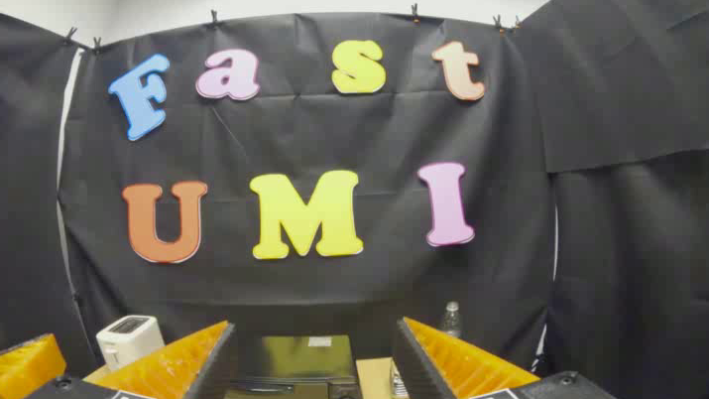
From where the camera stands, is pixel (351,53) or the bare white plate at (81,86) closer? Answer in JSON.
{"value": null}
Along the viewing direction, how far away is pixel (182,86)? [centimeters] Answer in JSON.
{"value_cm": 94.7}
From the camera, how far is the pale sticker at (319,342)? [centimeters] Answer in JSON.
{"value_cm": 63.0}
